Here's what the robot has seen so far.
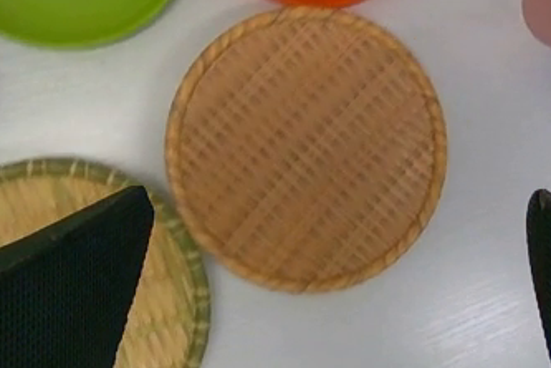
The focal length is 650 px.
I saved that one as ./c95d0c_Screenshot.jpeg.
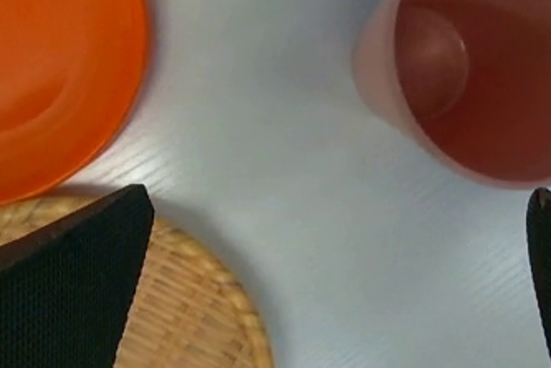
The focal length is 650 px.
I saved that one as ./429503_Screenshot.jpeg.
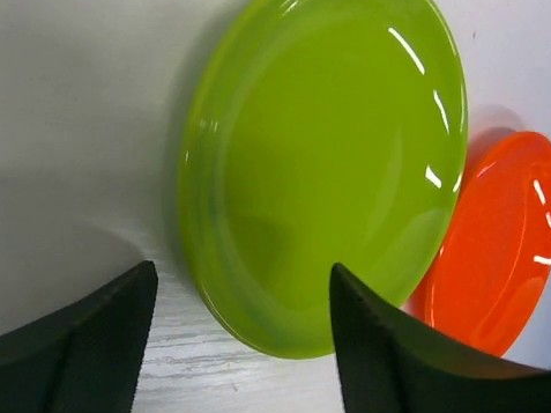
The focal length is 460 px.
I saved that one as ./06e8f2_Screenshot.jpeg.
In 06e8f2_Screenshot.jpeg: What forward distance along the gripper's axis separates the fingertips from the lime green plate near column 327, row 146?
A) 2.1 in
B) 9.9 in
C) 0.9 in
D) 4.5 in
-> A
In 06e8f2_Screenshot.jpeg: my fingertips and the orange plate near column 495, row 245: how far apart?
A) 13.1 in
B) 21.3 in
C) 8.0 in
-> C
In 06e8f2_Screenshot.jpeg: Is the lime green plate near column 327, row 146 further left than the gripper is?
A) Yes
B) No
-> B
